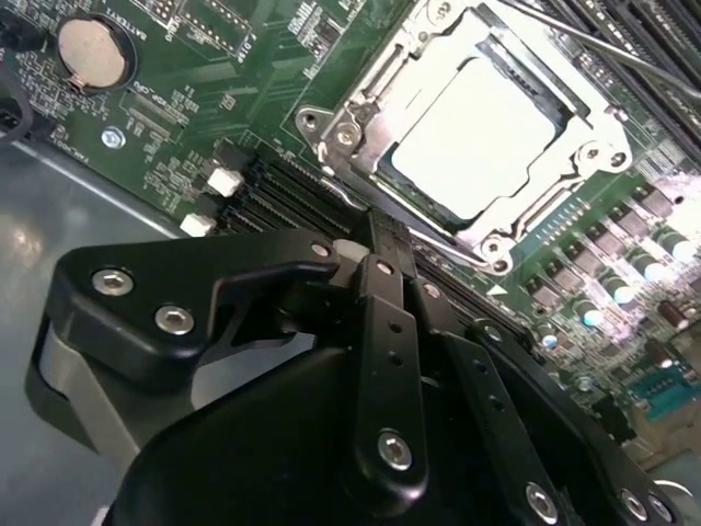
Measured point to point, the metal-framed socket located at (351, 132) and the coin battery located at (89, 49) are nine centimetres apart.
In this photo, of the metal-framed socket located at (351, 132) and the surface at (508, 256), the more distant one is the surface at (508, 256).
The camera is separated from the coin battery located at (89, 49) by thirteen centimetres.
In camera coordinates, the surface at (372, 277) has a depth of twelve centimetres.
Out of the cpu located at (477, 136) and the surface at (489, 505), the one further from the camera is the cpu located at (477, 136).
